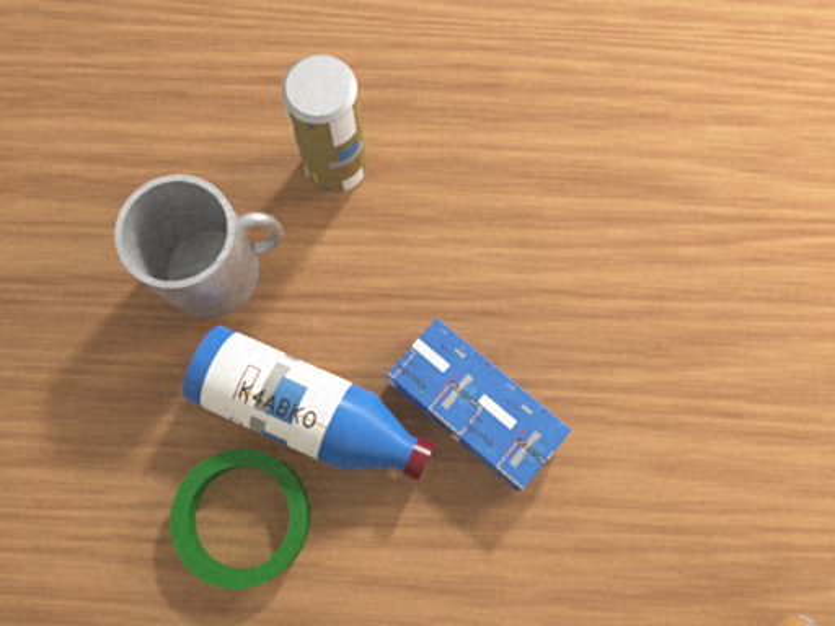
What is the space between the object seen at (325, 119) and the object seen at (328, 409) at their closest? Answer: 14.2 centimetres
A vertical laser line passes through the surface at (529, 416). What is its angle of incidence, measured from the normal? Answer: 0°
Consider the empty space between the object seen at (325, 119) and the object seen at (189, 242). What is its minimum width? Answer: 5.5 centimetres
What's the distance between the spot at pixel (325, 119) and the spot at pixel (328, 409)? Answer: 20.5 centimetres
